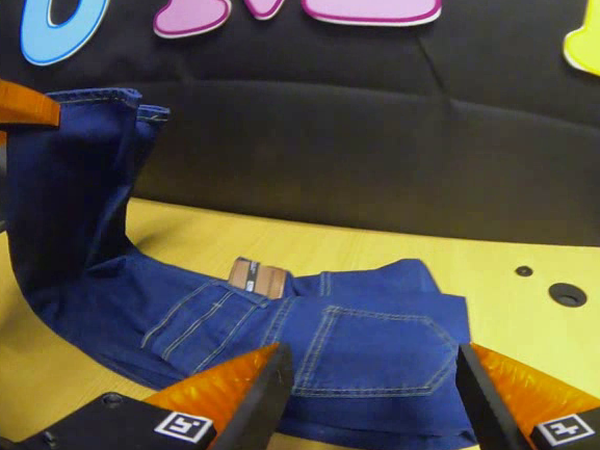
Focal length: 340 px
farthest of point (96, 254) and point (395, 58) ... Point (96, 254).
